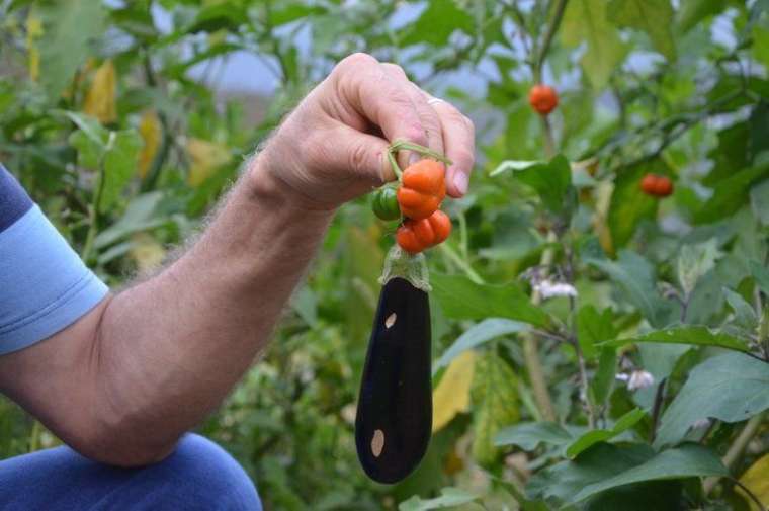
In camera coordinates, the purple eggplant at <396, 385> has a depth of 139.7 cm.
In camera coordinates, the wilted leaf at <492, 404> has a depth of 203.3 cm.
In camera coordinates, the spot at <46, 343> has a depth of 175.4 cm.
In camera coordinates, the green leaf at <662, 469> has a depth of 153.0 cm.
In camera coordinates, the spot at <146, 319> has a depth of 174.6 cm.
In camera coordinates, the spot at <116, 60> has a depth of 255.0 cm.
